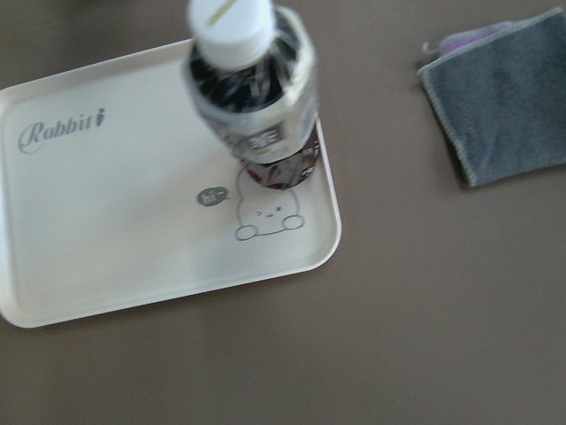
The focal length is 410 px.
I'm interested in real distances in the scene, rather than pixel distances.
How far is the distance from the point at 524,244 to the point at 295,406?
226 mm

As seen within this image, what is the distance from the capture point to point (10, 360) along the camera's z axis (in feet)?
1.193

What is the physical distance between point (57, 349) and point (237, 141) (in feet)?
0.880

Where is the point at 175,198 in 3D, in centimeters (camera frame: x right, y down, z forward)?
(-9.6, -1.1, 36.1)

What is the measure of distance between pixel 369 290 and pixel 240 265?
0.110 metres

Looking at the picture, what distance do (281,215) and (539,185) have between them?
0.212m

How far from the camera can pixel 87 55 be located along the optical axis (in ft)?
1.275

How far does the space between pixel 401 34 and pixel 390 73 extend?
0.037 m

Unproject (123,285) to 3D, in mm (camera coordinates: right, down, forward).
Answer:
(-140, 65, 356)

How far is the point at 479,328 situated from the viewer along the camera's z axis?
0.325 metres

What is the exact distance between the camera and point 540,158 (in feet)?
1.087

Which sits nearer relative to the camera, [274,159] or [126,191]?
[274,159]

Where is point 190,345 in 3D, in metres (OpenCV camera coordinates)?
(-0.079, 0.114, 0.348)

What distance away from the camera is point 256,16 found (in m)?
0.179

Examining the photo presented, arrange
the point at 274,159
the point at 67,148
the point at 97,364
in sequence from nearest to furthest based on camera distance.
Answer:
the point at 274,159 → the point at 97,364 → the point at 67,148

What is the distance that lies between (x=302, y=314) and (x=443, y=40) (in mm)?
264

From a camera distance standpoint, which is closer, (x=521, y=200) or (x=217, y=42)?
(x=217, y=42)

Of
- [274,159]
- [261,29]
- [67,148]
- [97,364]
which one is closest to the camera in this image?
[261,29]

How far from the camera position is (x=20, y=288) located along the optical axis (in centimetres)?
36.4

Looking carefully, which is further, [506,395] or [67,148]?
[67,148]

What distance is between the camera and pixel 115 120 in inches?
14.78

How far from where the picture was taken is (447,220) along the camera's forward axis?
33.6 cm

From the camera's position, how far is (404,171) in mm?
345
